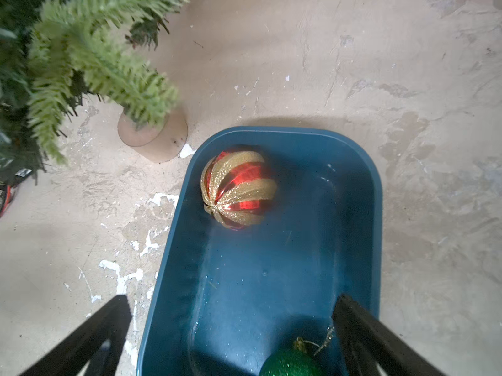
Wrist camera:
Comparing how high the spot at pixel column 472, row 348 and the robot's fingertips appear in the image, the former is lower.
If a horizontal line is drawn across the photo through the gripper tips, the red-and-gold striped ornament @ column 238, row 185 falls above it.
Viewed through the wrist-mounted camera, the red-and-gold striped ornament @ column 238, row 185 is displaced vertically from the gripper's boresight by 0.8 centimetres up.
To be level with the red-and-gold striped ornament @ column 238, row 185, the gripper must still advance 10.0 centimetres.
